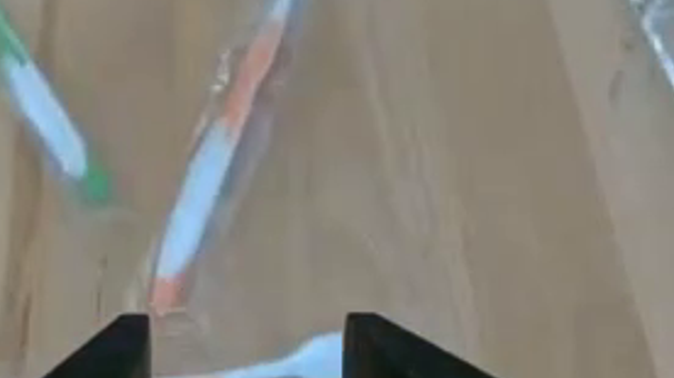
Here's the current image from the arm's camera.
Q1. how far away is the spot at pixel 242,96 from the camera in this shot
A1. 0.283 m.

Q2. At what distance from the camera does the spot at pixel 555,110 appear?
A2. 0.294 m.

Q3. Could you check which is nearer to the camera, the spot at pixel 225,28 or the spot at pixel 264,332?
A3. The spot at pixel 264,332.

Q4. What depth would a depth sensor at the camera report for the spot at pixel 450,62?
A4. 0.300 m.

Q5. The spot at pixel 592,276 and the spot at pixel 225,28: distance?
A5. 0.152 m.

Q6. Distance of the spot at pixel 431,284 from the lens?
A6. 0.256 m.

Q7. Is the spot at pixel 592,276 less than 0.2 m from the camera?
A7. No.

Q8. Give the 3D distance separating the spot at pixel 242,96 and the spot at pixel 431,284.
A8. 0.093 m.

